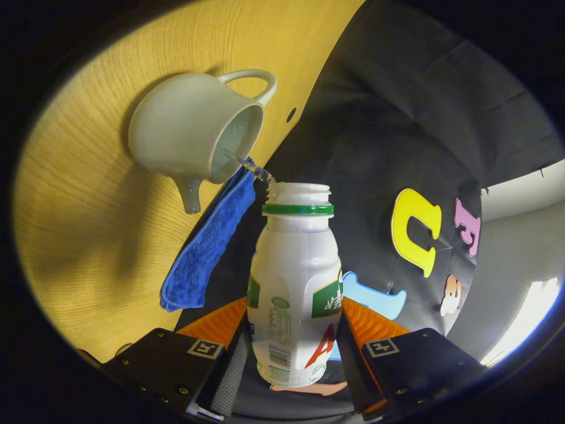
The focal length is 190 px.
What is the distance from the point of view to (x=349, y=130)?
0.571 metres

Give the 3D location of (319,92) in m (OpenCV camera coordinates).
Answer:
(0.123, -0.488, 0.537)

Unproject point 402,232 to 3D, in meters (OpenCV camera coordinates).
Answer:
(0.389, 0.074, 0.522)

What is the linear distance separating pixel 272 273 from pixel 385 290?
1.772 ft

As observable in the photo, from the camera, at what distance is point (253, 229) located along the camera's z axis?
47.3 centimetres

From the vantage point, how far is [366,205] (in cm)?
52.6

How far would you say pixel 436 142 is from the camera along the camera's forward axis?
555mm

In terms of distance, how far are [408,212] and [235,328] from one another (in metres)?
0.655

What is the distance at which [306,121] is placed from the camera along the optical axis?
57.0 cm

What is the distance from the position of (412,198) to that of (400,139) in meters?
0.261

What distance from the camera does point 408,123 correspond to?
546 millimetres

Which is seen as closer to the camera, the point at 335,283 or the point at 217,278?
the point at 335,283

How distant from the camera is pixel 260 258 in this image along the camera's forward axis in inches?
3.67

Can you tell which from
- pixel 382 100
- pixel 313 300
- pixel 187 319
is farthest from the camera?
pixel 382 100

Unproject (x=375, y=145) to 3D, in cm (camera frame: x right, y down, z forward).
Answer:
(33.1, -27.3, 57.9)

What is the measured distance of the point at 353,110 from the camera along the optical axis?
550 mm

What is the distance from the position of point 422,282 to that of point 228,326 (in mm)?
708

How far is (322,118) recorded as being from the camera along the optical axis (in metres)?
0.564

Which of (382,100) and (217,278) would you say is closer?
(217,278)

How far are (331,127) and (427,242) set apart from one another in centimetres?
59.4

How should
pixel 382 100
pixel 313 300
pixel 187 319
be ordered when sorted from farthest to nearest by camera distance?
pixel 382 100 > pixel 187 319 > pixel 313 300

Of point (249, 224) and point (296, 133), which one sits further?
point (296, 133)
